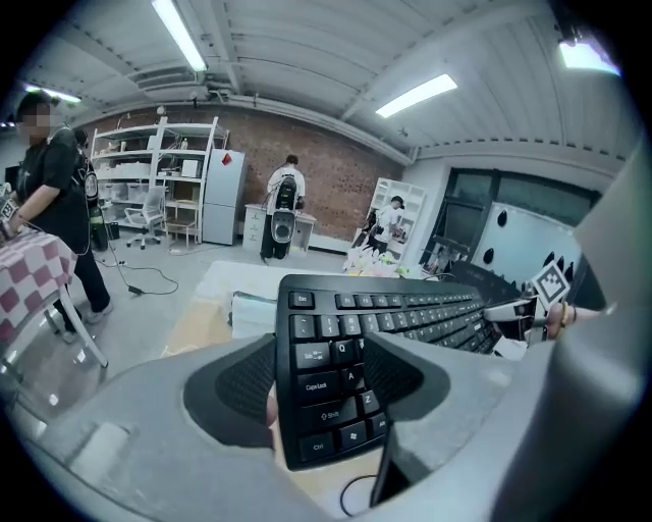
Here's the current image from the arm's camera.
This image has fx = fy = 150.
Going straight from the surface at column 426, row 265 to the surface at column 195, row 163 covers 4.70 m.
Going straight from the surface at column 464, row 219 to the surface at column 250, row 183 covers 4.15 m.
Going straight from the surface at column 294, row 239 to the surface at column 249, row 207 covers 1.13 m.
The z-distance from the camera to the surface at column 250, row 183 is 2.62 m.
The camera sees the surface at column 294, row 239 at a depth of 3.15 m.
